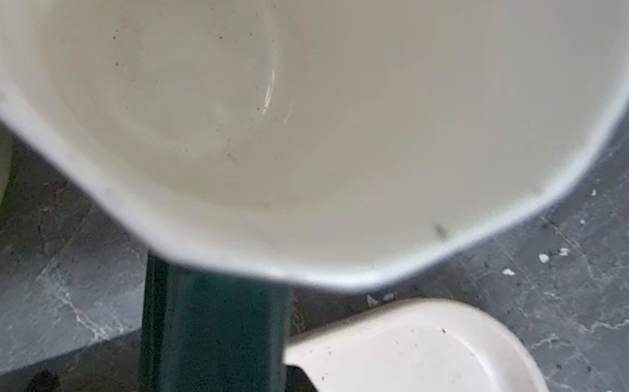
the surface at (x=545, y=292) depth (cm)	20.0
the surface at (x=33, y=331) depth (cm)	14.1
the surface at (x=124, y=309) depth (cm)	15.0
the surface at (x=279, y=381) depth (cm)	6.9
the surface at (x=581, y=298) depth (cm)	20.4
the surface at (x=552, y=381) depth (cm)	20.0
